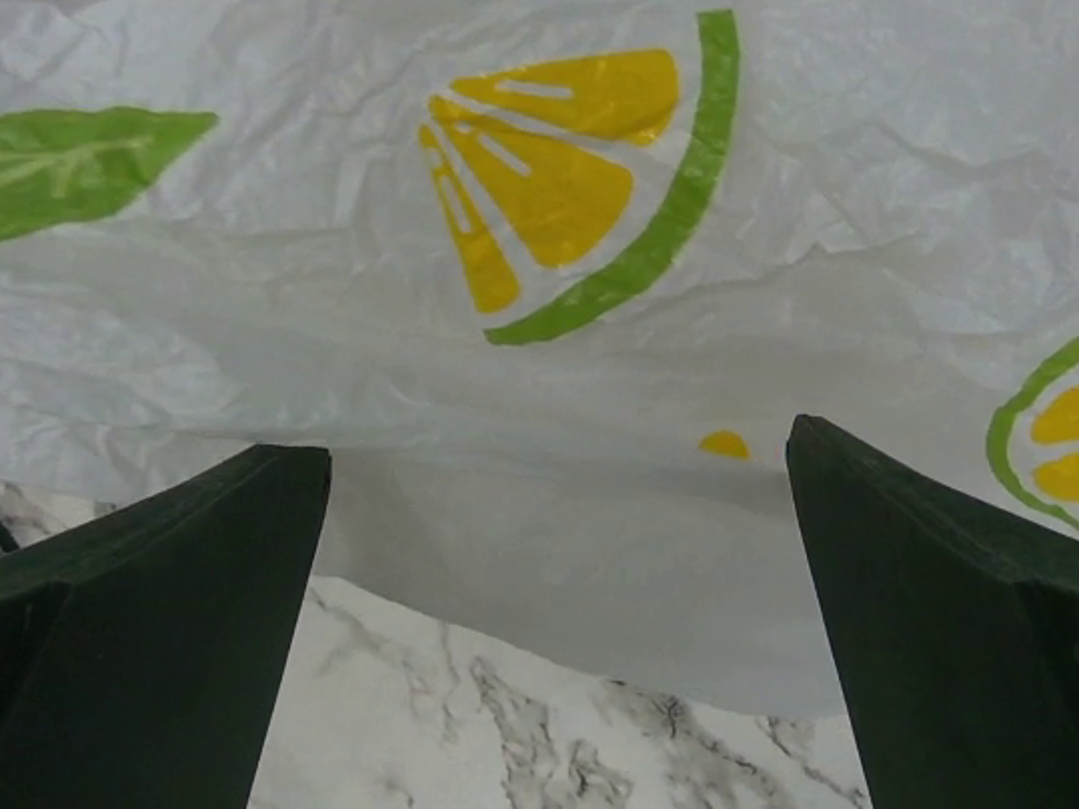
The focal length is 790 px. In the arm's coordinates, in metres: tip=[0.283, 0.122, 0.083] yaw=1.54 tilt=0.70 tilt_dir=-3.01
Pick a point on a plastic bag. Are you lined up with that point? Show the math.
Plastic bag: at (513, 177)
Where the gripper would land if lowered straight down: (587, 380)
Offset right in the image ≈ -0.017 m
Offset up in the image ≈ 0.049 m
Image right, in the arm's axes = (cos(yaw), sin(yaw)) = (cos(1.54), sin(1.54)) = (0.031, 1.000)
Image up, in the arm's axes = (-sin(yaw), cos(yaw)) = (-1.000, 0.031)
Move = offset right · image right + offset up · image up = -0.017 · (0.031, 1.000) + 0.049 · (-1.000, 0.031) = (-0.050, -0.015) m
Goal = tip + move = (0.283, 0.122) + (-0.050, -0.015) = (0.233, 0.107) m
Length of the move = √((-0.050)² + (-0.015)²) = 0.052 m
Lined up (within 0.02 m)? 0.052 ≥ 0.02, so no
